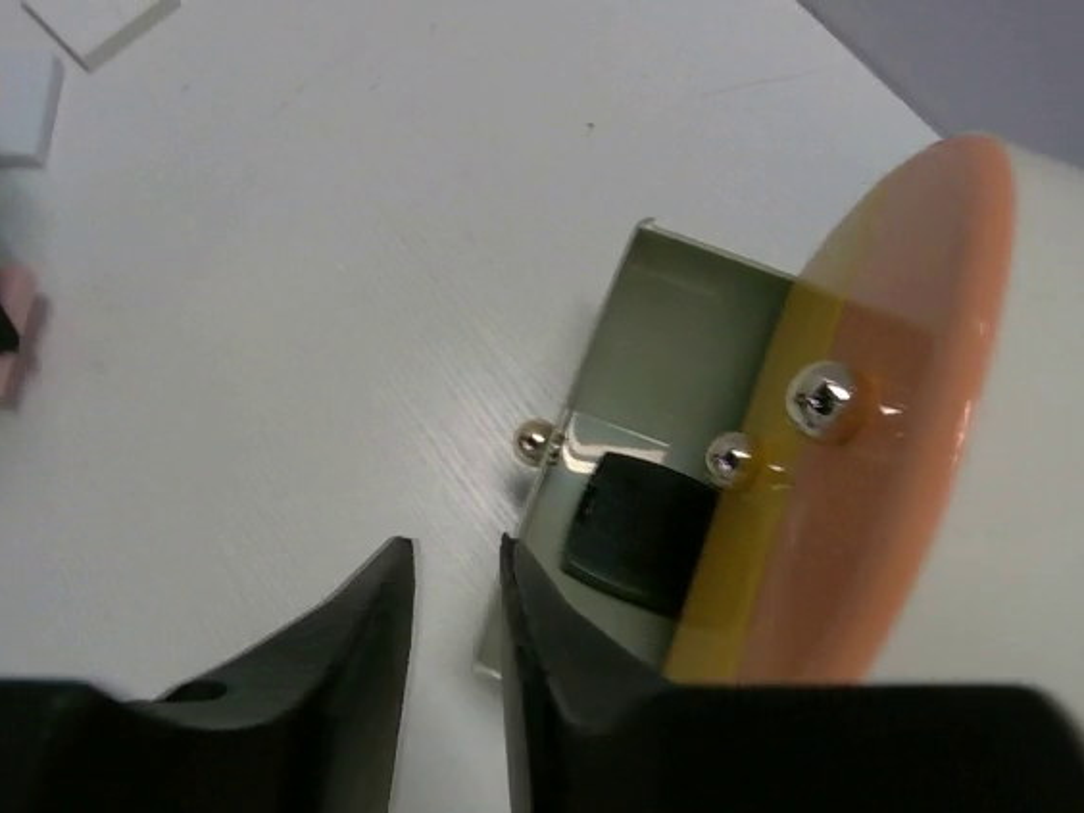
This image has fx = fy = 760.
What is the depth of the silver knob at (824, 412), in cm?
21.2
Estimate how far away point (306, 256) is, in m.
0.450
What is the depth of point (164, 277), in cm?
44.8
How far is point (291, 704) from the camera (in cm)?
7.0
